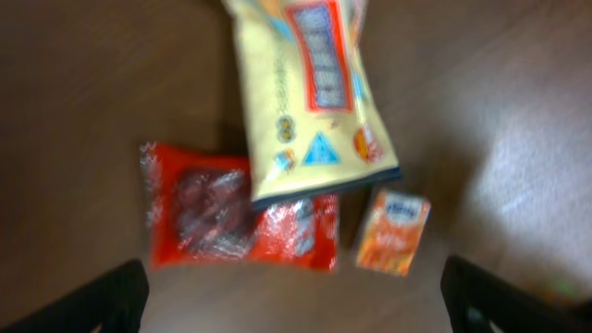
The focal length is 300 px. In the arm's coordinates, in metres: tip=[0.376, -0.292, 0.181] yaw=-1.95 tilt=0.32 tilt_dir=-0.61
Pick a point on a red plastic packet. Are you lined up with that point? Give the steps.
Red plastic packet: pixel (206, 228)
Going straight down, the gripper lands at: (281, 181)
Gap right in the image ~ -0.064 m
Gap up in the image ~ -0.043 m
Image right, in the arm's axes = (cos(yaw), sin(yaw)) = (cos(-1.95), sin(-1.95)) = (-0.370, -0.929)
Image up, in the arm's axes = (-sin(yaw), cos(yaw)) = (0.929, -0.370)
Move = gap right * image right + gap up * image up = -0.064 * (-0.370, -0.929) + (-0.043) * (0.929, -0.370) = (-0.016, 0.075) m
Target = tip + move = (0.376, -0.292) + (-0.016, 0.075) = (0.360, -0.217) m
Length of the move = sqrt((-0.016)**2 + 0.075**2) = 0.077 m
Lined up (within 0.02 m)? 0.077 >= 0.02, so no
